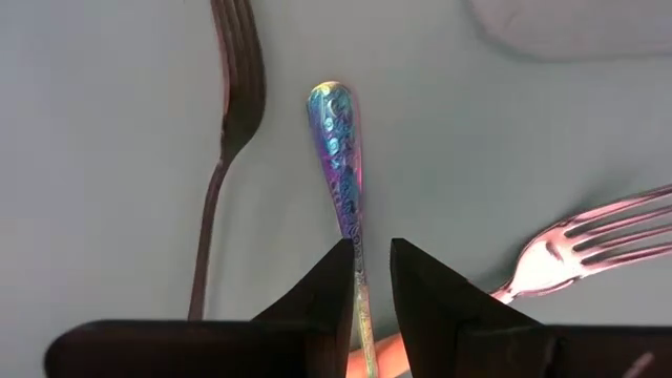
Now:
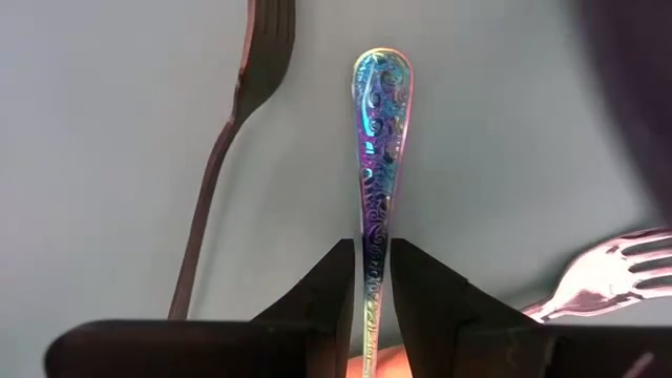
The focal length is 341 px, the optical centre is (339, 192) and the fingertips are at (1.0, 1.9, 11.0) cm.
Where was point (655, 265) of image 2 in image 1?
[597, 242]
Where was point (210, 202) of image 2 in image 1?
[211, 229]
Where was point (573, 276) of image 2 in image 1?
[527, 260]
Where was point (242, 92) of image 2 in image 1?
[226, 139]
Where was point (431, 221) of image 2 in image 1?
[399, 222]
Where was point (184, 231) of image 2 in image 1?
[192, 254]
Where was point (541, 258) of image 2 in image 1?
[496, 246]
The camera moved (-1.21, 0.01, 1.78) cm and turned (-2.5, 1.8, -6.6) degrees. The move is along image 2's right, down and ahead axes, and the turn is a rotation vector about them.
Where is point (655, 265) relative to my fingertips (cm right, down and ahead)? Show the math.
Match in image 1: (597, 242)
Lens distortion: small
Corrected for the turn = (597, 242) rotated by (2.5, -1.8, 6.6) degrees = (572, 254)
Disparity in x = 572 - 655 = -83 px
Pixels from centre = 572 - 339 = 233 px
Depth = (focal length * move right - pixels from centre * move ahead) / disparity = (341 * (-1.21) - 233 * 1.78) / (-83) = (-412.61 - 414.74) / (-83) = -827.35 / (-83) = 10.0 cm
Right of the camera ≈ 9.4 cm
Down from the camera ≈ 2.1 cm
From the fingertips = (right, down, depth) - fingertips = (9.4, 2.1, 10.0) - (1.0, 1.9, 11.0) = (8.4, 0.2, -1.0) cm
Between the fingers? no
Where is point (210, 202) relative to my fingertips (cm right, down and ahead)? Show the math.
Match in image 1: (211, 229)
Lens distortion: small
Corrected for the turn = (211, 229) rotated by (2.5, -1.8, 6.6) degrees = (196, 199)
Disparity in x = 196 - 210 = -14 px
Pixels from centre = 196 - 339 = -143 px
Depth = (focal length * move right - pixels from centre * move ahead) / disparity = (341 * (-1.21) - (-143) * 1.78) / (-14) = (-412.61 - (-254.54)) / (-14) = -158.07 / (-14) = 11.3 cm
Right of the camera = (x - centre x) * depth / focal length = (210 - 339) * 11.3 / 341 = -4.3 cm
Down from the camera = (y - centre y) * depth / focal length = (202 - 192) * 11.3 / 341 = 0.3 cm
From the fingertips = (right, down, depth) - fingertips = (-4.3, 0.3, 11.3) - (1.0, 1.9, 11.0) = (-5.3, -1.6, 0.3) cm
Between the fingers? no
